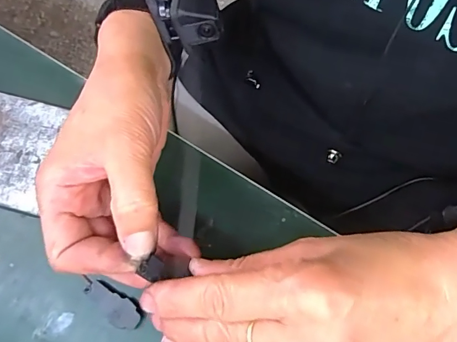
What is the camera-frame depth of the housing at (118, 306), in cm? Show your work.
Edge pixels: (84, 288), (142, 322)
Actual size across the view ~ 4.2 cm
Apparent size = sqrt((142 - 84)**2 + (322 - 288)**2) = 67 px
Focal length ~ 430 px
Distance = focal length * actual size / apparent size = 430 * 4.2 / 67 = 27.0 cm
